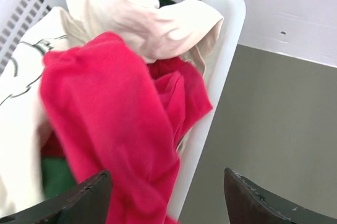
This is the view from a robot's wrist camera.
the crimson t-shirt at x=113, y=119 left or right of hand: left
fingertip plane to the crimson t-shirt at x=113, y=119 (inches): 1.4
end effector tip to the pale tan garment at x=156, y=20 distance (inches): 6.1
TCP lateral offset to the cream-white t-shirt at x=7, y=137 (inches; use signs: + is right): -4.9
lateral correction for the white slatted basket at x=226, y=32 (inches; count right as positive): 2.3
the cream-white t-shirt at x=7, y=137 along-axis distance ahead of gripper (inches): 1.6
